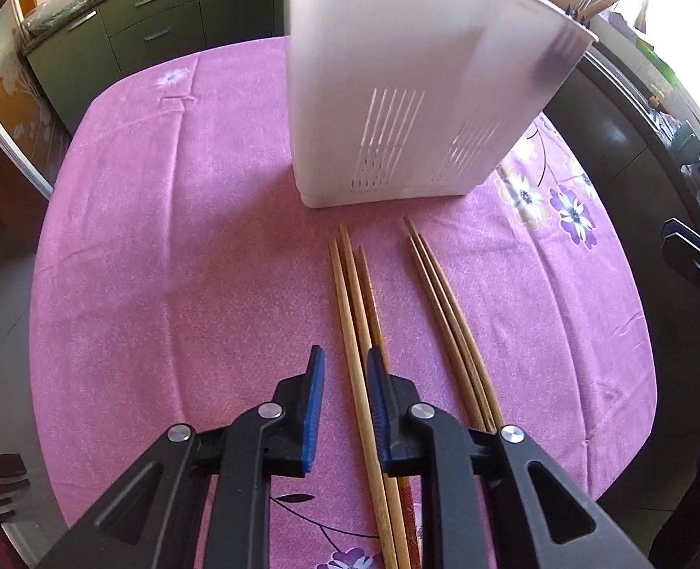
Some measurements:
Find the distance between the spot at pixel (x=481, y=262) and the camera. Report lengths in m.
Roughly 0.192 m from the viewpoint.

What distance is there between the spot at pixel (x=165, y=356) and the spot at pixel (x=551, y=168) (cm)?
About 38.1 cm.

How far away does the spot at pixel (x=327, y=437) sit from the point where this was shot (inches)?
Its depth is about 5.7 in.

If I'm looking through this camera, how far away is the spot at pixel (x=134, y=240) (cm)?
Roughly 16.4 cm.

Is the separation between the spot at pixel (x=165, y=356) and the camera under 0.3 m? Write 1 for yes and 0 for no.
1

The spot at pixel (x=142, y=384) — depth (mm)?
Estimated at 136 mm.

